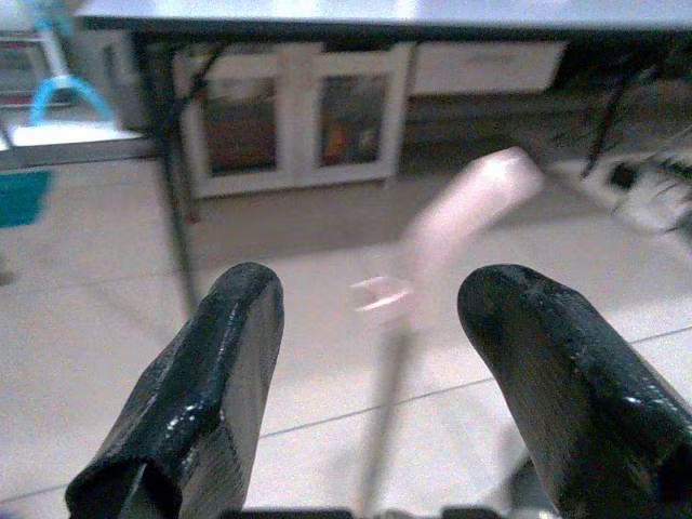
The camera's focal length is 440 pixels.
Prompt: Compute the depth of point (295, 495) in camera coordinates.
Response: 75.6 centimetres

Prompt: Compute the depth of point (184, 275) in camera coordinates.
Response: 79.1 centimetres

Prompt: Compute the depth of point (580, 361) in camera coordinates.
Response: 6.5 centimetres

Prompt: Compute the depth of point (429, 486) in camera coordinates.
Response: 78.2 centimetres

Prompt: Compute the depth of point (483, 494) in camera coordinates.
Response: 77.7 centimetres

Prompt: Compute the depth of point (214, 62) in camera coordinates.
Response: 68.2 centimetres

